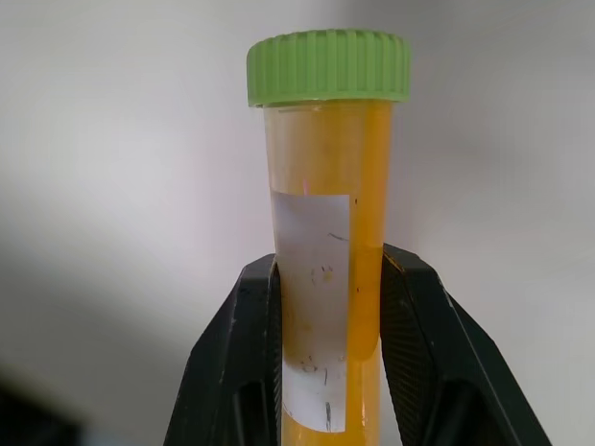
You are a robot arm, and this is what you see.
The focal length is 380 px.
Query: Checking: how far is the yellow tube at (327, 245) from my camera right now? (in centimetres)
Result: 7.6
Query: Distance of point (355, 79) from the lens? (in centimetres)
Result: 6.5
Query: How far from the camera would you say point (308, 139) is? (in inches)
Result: 2.8
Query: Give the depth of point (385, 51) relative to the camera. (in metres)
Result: 0.066
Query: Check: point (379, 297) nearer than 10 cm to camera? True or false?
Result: true
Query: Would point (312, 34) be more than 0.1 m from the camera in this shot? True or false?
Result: false
